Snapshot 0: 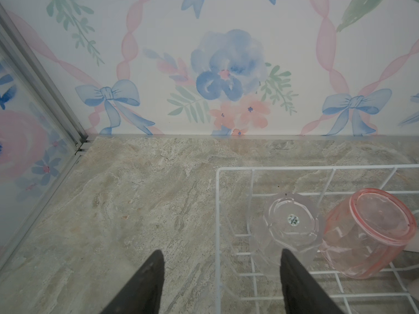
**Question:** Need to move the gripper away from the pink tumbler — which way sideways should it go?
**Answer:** left

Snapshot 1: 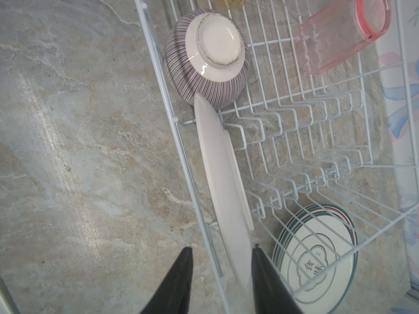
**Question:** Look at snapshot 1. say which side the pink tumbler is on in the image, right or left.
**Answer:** right

